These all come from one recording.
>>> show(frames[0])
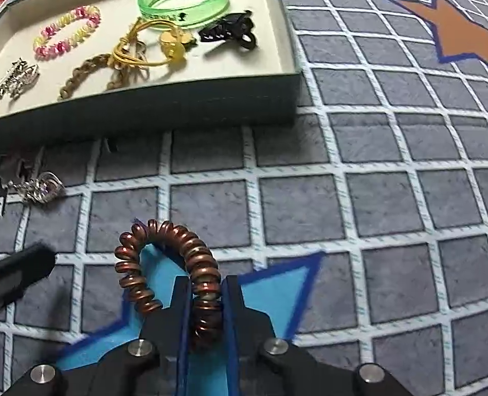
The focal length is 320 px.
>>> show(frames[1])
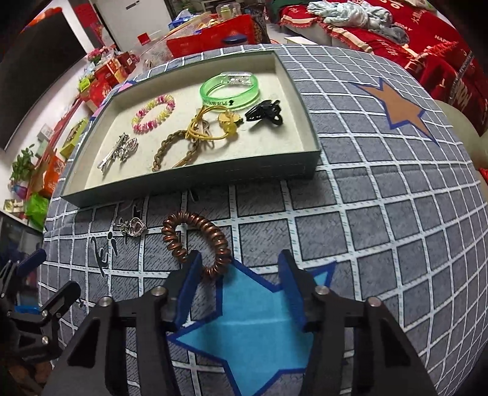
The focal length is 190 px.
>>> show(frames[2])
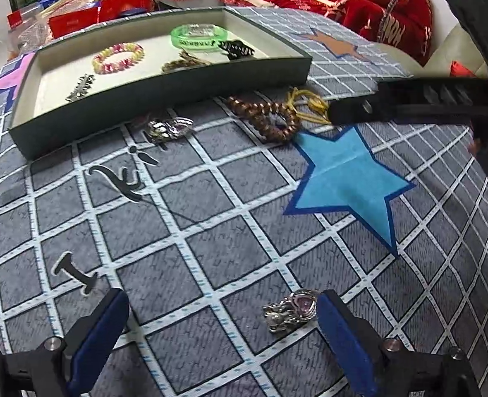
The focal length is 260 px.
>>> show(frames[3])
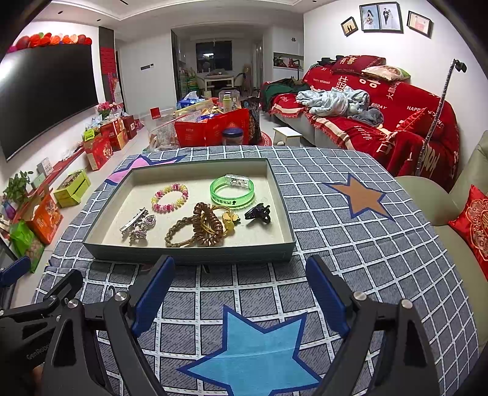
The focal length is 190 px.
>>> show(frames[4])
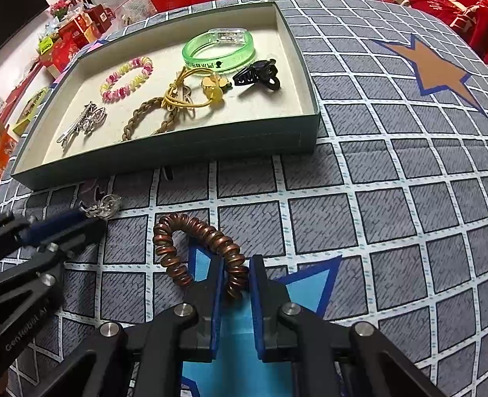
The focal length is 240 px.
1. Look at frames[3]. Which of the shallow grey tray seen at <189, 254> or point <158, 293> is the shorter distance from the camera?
point <158, 293>
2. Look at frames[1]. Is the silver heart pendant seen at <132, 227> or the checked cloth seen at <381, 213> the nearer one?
the checked cloth
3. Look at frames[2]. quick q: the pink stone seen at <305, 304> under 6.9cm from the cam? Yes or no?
no
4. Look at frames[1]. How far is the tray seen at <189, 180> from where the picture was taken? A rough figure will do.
15cm
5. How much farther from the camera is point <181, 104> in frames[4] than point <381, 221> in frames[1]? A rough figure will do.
5cm
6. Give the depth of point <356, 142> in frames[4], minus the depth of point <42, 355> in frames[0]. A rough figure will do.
4cm
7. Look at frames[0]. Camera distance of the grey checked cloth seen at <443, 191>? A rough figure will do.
15cm
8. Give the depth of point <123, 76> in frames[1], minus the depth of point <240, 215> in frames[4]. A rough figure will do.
155cm
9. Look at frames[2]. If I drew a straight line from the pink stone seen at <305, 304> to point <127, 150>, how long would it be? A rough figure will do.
15cm
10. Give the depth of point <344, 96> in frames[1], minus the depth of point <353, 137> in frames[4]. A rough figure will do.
3cm
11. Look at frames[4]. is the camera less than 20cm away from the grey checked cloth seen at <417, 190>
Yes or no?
yes
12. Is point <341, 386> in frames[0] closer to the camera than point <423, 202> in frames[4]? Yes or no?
yes
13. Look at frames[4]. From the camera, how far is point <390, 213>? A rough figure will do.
13cm
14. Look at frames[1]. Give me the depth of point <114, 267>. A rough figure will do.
15cm
